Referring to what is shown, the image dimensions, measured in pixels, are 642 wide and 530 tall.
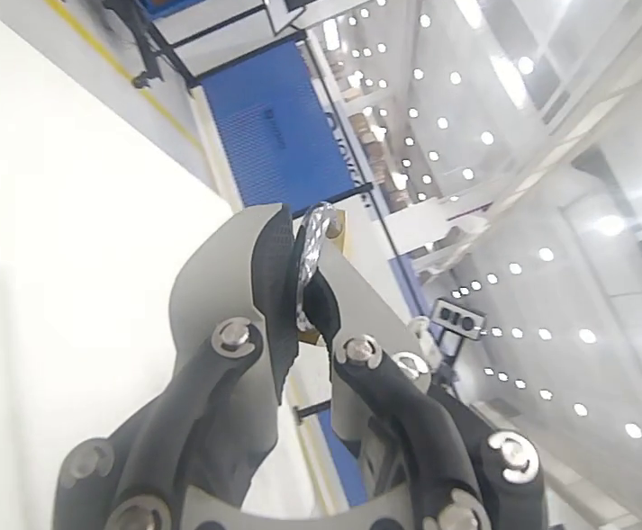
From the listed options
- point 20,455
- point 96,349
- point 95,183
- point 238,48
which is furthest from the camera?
point 238,48

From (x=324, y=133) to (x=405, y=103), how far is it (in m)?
4.75

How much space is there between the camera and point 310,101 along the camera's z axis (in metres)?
3.43

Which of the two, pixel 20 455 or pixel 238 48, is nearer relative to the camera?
pixel 20 455

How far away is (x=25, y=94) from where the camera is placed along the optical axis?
1.126 feet

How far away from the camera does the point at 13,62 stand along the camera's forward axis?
0.34 meters

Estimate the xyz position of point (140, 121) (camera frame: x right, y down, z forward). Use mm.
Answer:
(-1022, -807, 2367)

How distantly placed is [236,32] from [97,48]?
4.579ft

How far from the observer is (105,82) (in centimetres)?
210.3

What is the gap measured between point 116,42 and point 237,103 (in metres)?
1.20

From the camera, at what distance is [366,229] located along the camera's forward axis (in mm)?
3263

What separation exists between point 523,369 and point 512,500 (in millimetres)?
8416

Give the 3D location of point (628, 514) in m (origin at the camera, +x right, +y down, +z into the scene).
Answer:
(4.264, 3.461, 5.865)

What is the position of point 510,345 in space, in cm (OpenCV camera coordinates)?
(332.7, 140.9, 762.4)

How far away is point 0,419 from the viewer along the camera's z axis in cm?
23.3

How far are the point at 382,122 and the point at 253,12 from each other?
494.8 centimetres

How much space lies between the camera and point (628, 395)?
18.782ft

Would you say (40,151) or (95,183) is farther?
(95,183)

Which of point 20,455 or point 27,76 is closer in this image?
point 20,455

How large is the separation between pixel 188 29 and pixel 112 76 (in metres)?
1.09

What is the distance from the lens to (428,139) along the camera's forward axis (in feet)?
24.38

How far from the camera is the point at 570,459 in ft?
21.73

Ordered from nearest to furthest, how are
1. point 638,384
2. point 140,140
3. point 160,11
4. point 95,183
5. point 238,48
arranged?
point 95,183 → point 140,140 → point 160,11 → point 238,48 → point 638,384
